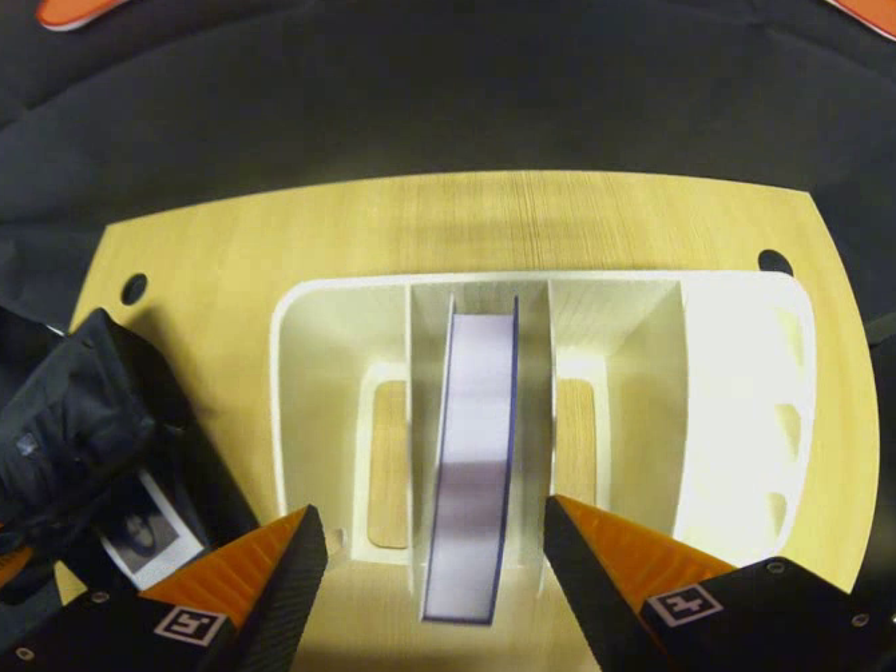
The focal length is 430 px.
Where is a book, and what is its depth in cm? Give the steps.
Location: (471, 458)
Endpoints: (437, 457), (513, 464)
Size in the image = sqrt((513 - 437)**2 + (464 - 457)**2) = 76 px
Actual size ~ 3.1 cm
Distance from the camera = focal length * actual size / size in the image = 430 * 3.1 / 76 = 17.5 cm
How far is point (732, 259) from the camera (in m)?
0.40
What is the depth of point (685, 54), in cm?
20.5
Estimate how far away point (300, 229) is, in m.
0.51
